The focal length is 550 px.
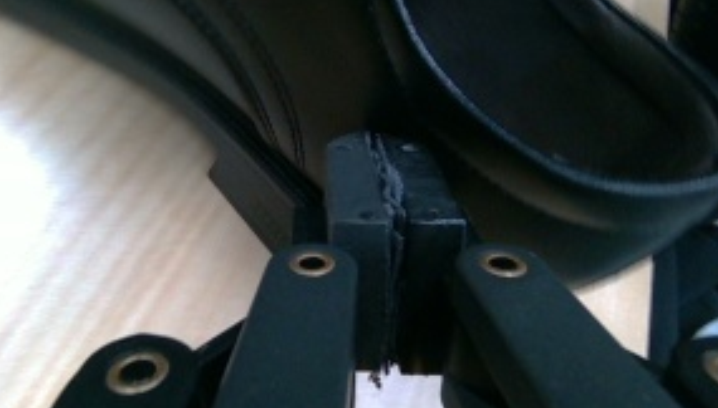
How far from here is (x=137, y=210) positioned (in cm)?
14.2

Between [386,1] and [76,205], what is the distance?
9.4cm

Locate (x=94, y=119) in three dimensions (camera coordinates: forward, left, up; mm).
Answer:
(144, 73, 23)

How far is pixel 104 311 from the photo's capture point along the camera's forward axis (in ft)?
0.430

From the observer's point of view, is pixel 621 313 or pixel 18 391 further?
pixel 621 313

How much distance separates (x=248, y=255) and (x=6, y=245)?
0.199ft

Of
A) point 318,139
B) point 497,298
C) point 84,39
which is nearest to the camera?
point 497,298

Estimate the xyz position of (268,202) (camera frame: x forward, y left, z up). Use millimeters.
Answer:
(150, 25, 0)

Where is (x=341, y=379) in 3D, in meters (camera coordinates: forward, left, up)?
(0.056, 0.002, -0.018)

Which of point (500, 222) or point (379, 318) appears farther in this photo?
point (500, 222)

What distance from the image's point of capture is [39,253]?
127 millimetres

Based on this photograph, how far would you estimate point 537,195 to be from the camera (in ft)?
0.342

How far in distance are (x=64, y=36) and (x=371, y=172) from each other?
10.8cm

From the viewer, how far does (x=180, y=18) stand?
11.5 cm

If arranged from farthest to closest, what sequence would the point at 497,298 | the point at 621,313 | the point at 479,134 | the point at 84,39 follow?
the point at 621,313
the point at 84,39
the point at 479,134
the point at 497,298

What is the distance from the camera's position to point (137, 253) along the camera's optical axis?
139mm

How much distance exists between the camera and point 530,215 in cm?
11.0

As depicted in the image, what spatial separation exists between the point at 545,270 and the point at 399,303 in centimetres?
2.3

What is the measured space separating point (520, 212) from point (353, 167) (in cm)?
3.7

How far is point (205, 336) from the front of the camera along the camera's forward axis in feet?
0.466

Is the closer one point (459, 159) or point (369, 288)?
point (369, 288)

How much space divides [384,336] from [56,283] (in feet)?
0.286

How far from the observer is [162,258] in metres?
0.142
